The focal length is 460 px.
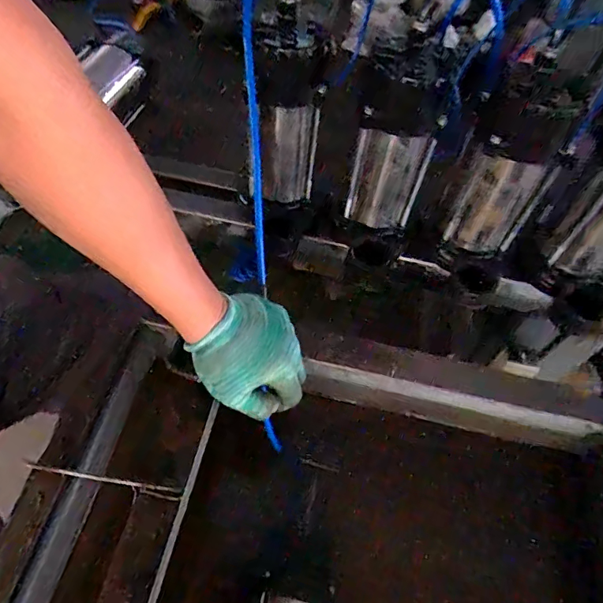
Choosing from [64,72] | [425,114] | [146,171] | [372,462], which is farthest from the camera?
[372,462]

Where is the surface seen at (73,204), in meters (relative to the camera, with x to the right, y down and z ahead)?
(-0.151, -0.064, 0.304)

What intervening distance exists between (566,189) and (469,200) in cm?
9.8

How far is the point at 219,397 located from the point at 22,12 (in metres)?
0.314

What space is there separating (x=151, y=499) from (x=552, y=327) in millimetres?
551

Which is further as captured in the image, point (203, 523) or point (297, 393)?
point (203, 523)

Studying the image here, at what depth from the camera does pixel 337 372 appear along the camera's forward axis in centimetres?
52.9

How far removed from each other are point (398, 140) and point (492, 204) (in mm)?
135

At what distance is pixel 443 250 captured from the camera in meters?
0.590

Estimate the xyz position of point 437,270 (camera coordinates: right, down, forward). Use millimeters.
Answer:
(182, -42, 615)

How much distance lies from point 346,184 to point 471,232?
0.162 meters

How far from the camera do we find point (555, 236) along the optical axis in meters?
0.543

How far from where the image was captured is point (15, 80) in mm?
258

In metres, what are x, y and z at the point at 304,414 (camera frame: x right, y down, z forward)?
(0.004, 0.151, 0.615)

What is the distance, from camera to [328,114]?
494mm

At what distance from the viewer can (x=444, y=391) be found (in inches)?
20.39

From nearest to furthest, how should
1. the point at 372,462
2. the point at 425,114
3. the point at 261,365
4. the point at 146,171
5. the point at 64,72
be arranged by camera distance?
the point at 64,72 < the point at 146,171 < the point at 261,365 < the point at 425,114 < the point at 372,462

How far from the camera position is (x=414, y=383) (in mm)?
522

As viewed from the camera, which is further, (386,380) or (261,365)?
(386,380)

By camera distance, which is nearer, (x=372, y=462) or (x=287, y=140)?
(x=287, y=140)

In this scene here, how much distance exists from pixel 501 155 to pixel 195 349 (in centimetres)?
36.5

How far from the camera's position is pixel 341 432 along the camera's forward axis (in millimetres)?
608

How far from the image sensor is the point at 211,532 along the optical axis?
1.923 feet
